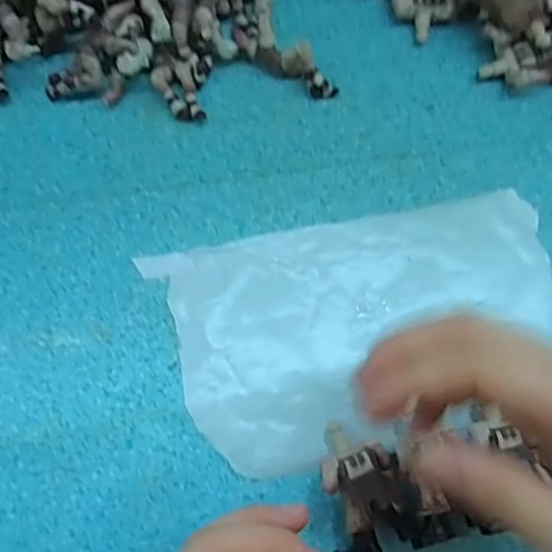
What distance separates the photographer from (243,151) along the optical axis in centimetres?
32.0

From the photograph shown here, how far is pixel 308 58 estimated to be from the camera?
31.4cm

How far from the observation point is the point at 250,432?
0.283 meters

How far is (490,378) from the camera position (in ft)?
0.632

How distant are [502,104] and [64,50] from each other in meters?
0.245

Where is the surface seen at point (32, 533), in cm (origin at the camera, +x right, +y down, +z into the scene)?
(-11.4, 12.1, 26.2)

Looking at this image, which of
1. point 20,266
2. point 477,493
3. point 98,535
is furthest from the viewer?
point 20,266

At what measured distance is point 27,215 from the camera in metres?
0.297

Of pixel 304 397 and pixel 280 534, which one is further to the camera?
pixel 304 397

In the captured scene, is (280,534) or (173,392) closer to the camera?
(280,534)

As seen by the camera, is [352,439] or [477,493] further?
[352,439]

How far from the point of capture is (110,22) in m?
0.298

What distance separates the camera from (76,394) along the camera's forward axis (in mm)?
279

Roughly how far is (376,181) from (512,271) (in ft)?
0.275

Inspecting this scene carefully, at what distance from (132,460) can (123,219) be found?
0.122 m

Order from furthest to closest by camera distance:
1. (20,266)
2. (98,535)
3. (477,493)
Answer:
1. (20,266)
2. (98,535)
3. (477,493)

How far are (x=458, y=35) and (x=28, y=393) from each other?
303 mm

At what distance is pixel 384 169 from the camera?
1.073ft

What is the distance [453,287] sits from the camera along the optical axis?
31.4cm

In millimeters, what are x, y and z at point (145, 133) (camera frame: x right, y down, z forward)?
(-71, -77, 316)

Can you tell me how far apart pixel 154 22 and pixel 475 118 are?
0.181 m

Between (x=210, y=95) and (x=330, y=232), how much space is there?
10.1 centimetres

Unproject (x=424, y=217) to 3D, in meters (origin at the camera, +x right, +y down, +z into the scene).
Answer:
(0.078, -0.031, 0.322)
